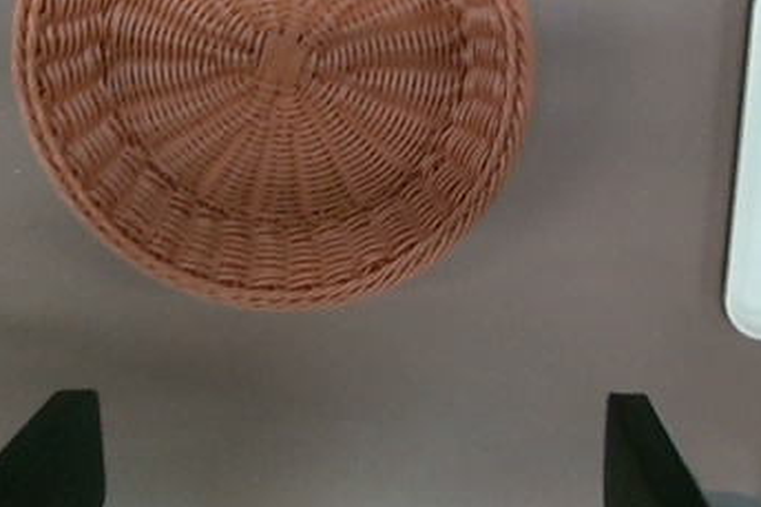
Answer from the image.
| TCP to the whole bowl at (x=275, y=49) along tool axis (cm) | 37 |
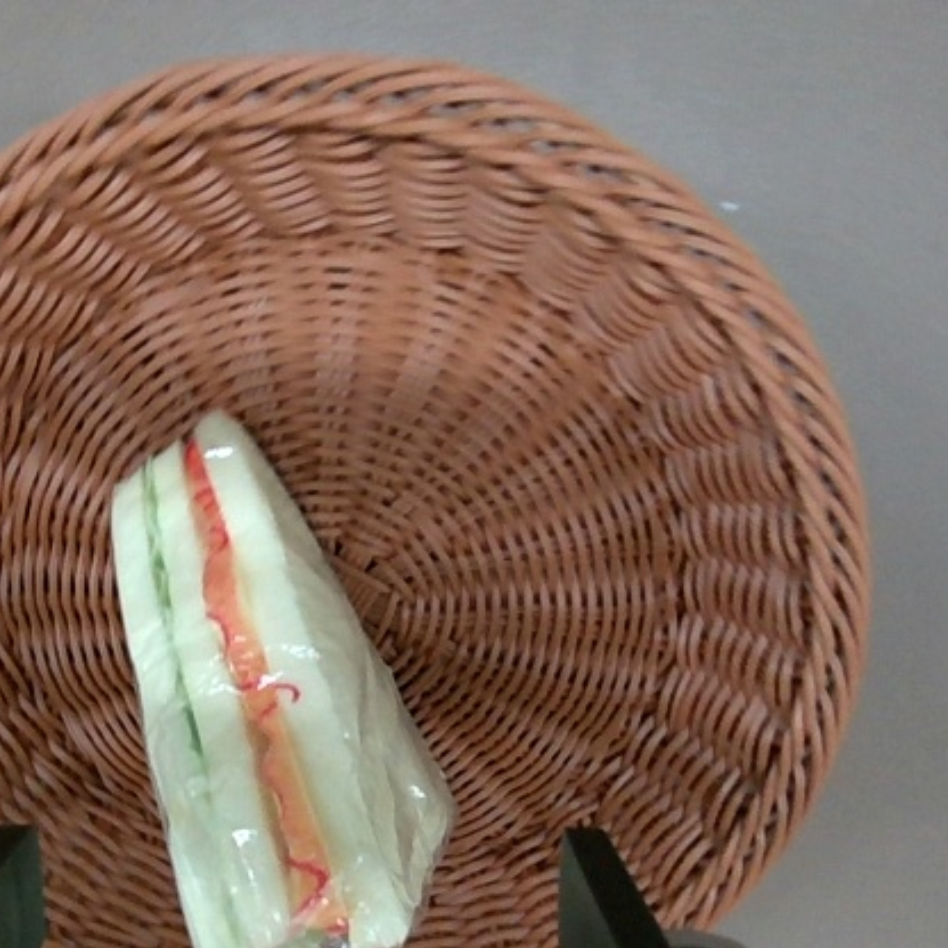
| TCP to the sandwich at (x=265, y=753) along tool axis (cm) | 4 |
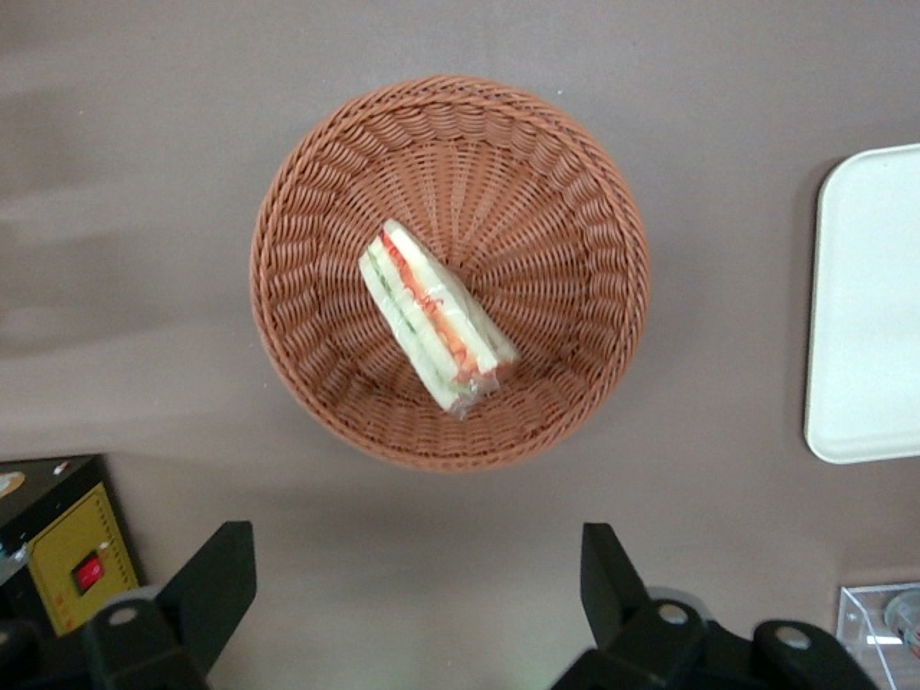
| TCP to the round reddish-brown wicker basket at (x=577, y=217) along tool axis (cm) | 29 |
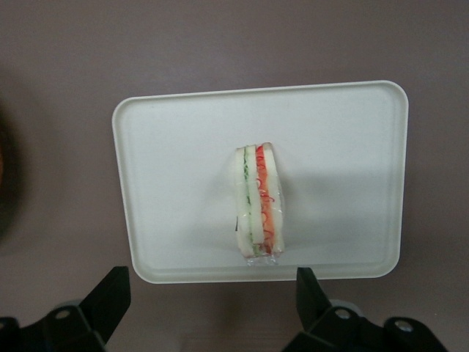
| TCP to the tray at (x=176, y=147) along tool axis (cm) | 23 |
